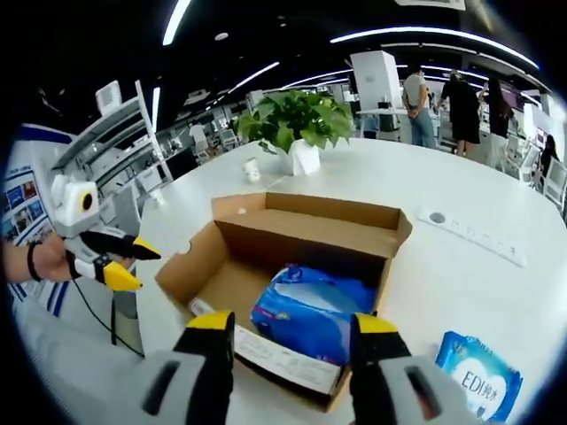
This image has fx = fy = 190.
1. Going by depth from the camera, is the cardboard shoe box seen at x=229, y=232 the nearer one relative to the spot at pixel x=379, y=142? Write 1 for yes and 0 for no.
1
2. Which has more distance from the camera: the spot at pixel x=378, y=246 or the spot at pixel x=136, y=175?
spot at pixel x=136, y=175
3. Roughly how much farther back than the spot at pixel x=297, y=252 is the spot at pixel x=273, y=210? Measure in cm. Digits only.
18.0
